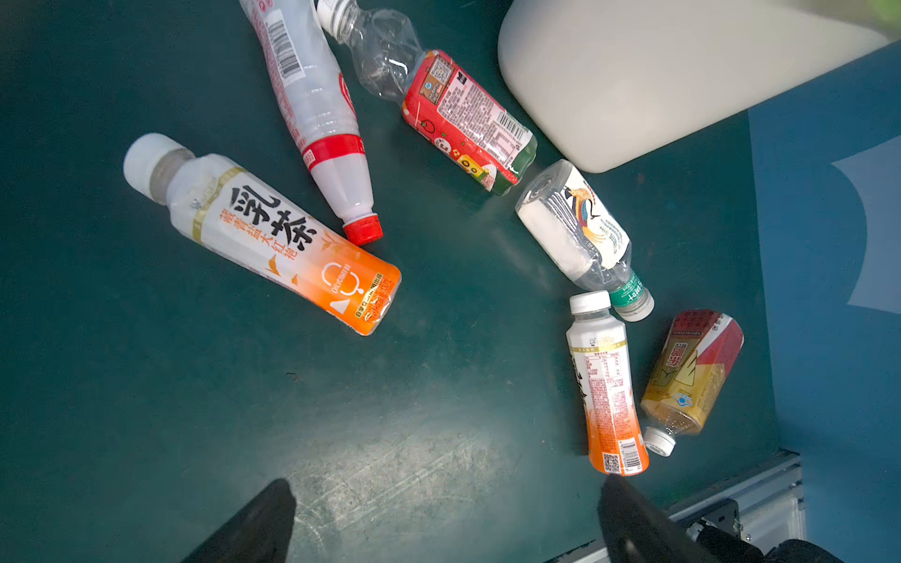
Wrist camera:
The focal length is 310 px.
Query: Is the red-capped white bottle located at (305, 73) offset to the left relative to the end effector?
Result: yes
Query: is the white-capped orange bottle located at (596, 335) farther than 50 centimetres from the gripper fingertips, measured straight-line?
Result: no
Query: Does sliding the white-capped orange bottle located at (596, 335) across to the red-capped white bottle located at (305, 73) bring it closer to the camera or take it farther from the camera?
Result: closer
Query: Down or up in the picture: which way must the red-capped white bottle located at (305, 73) go to end up at the white-capped orange bottle located at (596, 335)?
Result: down
